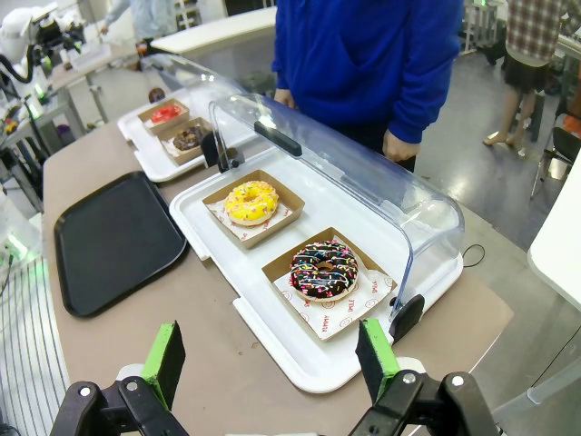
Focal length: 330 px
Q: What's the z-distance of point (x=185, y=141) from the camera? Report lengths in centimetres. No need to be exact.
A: approximately 75 cm
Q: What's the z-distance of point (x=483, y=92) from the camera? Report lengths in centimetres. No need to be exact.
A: approximately 262 cm
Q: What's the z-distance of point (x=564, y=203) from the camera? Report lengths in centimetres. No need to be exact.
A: approximately 53 cm
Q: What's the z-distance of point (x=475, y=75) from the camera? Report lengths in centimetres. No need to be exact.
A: approximately 291 cm
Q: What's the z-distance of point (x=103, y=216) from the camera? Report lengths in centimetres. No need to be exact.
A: approximately 63 cm
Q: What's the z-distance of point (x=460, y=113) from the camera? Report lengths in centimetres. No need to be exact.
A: approximately 233 cm
